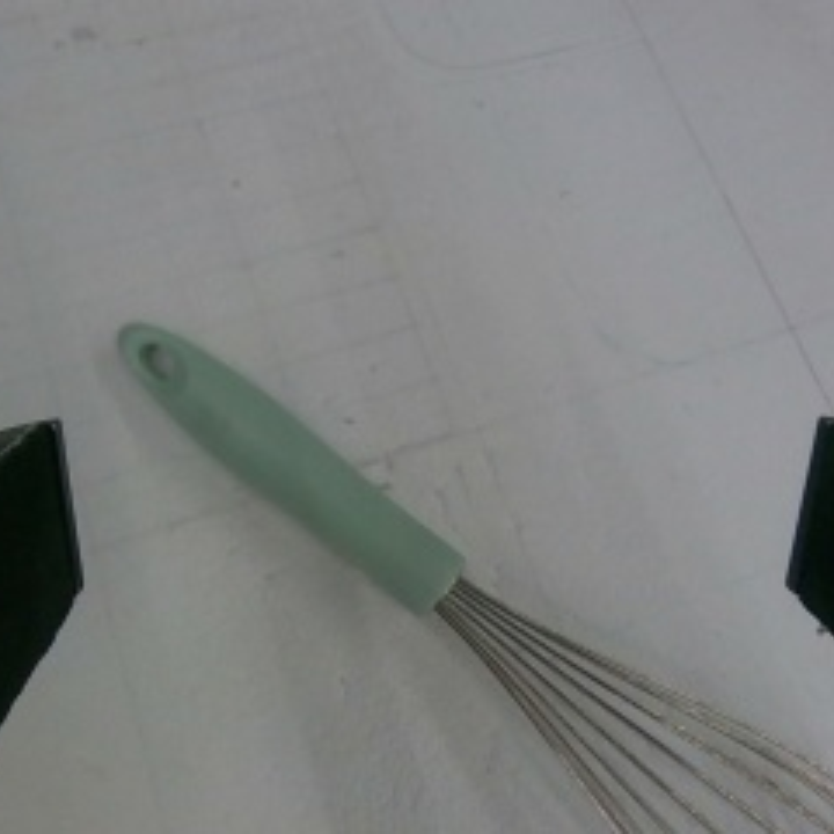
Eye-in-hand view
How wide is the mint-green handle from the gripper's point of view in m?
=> About 0.022 m.
